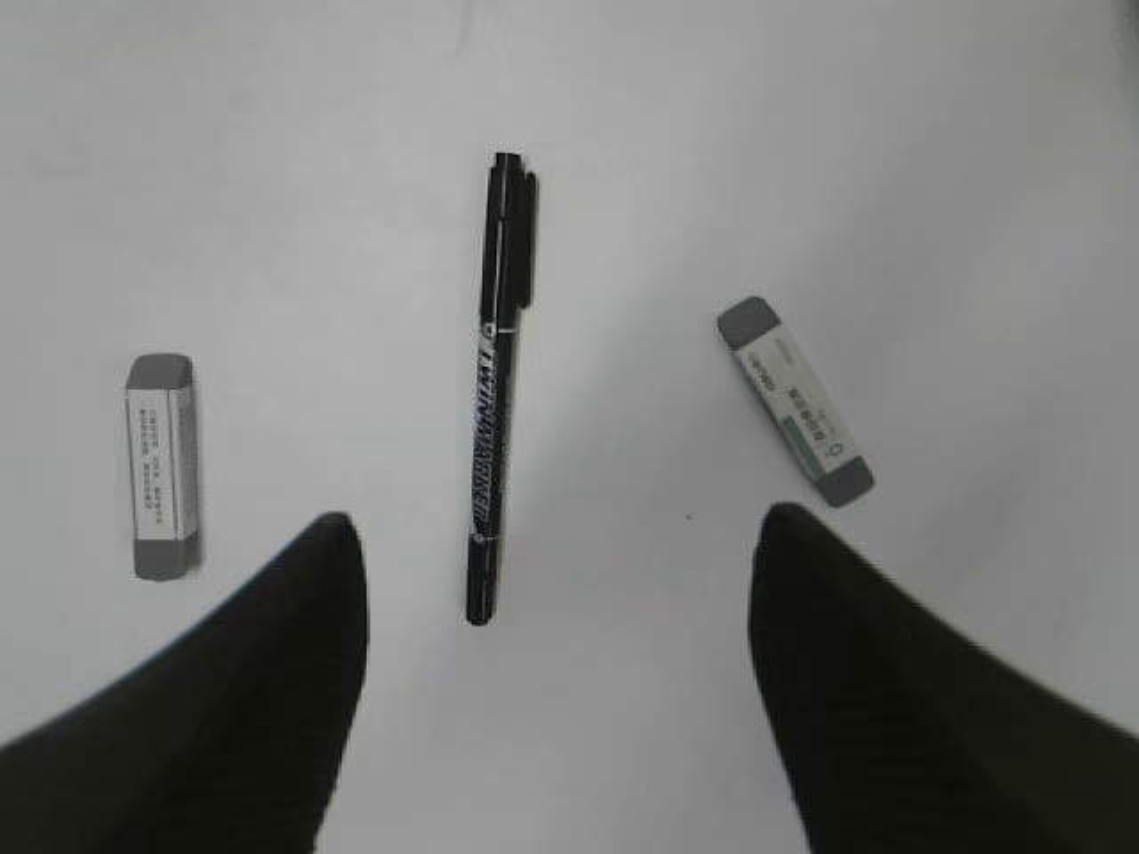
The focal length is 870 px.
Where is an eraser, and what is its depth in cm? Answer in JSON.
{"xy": [161, 383], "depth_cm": 25.1}
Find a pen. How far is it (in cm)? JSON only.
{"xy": [511, 194], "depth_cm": 24.2}
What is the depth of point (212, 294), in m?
0.25
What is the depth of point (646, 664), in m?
0.27
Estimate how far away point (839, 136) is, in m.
0.25
